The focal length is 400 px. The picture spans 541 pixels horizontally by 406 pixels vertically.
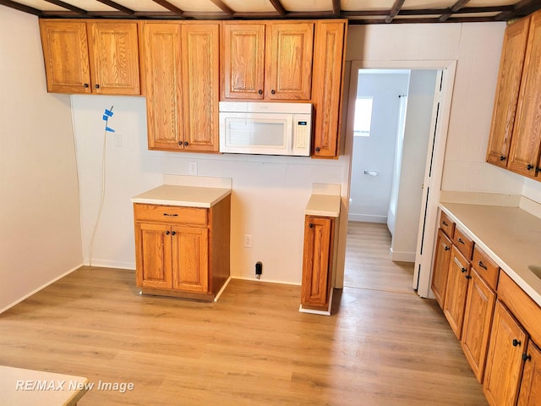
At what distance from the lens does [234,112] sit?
319 centimetres

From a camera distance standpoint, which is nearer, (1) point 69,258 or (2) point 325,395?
(2) point 325,395

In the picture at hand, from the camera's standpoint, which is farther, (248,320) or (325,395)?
(248,320)

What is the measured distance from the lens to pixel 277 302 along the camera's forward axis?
11.3 ft

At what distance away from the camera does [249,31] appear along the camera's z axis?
122 inches

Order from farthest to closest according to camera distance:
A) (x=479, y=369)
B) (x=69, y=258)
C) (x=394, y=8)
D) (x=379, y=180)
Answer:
(x=379, y=180), (x=69, y=258), (x=394, y=8), (x=479, y=369)

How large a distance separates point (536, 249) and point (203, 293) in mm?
2407

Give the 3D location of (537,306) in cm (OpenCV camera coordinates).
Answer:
(115, 45, 171)

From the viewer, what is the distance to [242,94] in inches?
127

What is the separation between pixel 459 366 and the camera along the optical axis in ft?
8.60

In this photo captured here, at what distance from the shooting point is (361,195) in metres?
6.17

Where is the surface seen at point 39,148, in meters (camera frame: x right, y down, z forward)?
(-2.00, -0.47, 3.44)

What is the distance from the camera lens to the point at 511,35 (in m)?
2.88

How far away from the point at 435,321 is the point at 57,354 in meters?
2.78

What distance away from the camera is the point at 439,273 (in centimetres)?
329

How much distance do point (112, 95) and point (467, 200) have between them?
3157 millimetres

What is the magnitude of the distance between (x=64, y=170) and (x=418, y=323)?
3417mm

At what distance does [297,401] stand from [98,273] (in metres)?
2.52

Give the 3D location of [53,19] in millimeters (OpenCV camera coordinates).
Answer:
(-1803, -1522, 3312)

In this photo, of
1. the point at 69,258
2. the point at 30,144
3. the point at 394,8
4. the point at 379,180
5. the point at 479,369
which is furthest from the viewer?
the point at 379,180

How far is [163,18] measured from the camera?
329cm

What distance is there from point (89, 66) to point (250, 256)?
2201 mm

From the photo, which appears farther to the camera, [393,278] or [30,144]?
[393,278]
